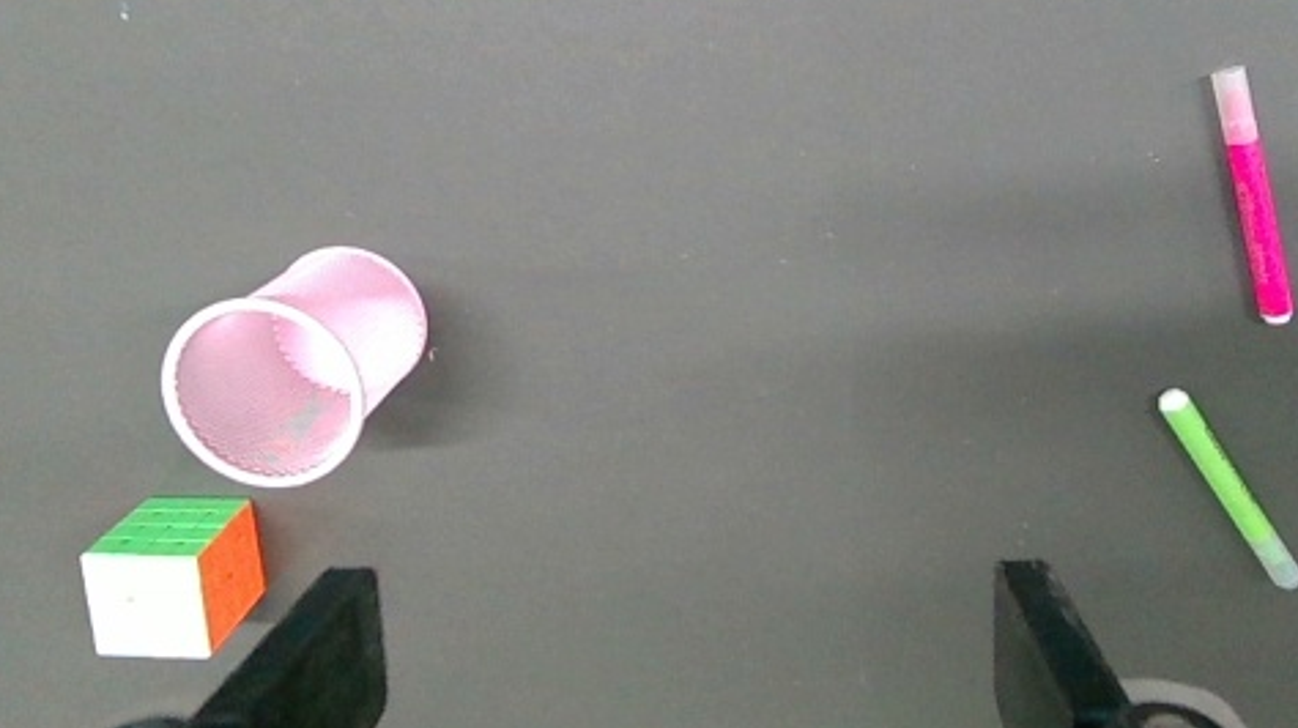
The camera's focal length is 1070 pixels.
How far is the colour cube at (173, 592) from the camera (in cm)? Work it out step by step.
Actual size ≈ 8.5 cm
Endpoints: (173, 496), (173, 655)
Size in pixels = 655 - 496 = 159 px
Distance = focal length · actual size / size in pixels = 1070 · 8.5 / 159 = 57.2 cm
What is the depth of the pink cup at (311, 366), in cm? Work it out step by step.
Actual size ≈ 12.6 cm
Endpoints: (182, 435), (424, 307)
Size in pixels = √((424 - 182)² + (435 - 307)²) = 274 px
Distance = focal length · actual size / size in pixels = 1070 · 12.6 / 274 = 49.2 cm
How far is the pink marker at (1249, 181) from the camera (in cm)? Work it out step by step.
Actual size ≈ 13.0 cm
Endpoints: (1227, 71), (1279, 323)
Size in pixels = √((1279 - 1227)² + (323 - 71)²) = 257 px
Distance = focal length · actual size / size in pixels = 1070 · 13.0 / 257 = 54.1 cm
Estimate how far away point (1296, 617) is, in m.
0.579
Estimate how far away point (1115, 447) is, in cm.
55.8
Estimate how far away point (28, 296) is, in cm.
56.4
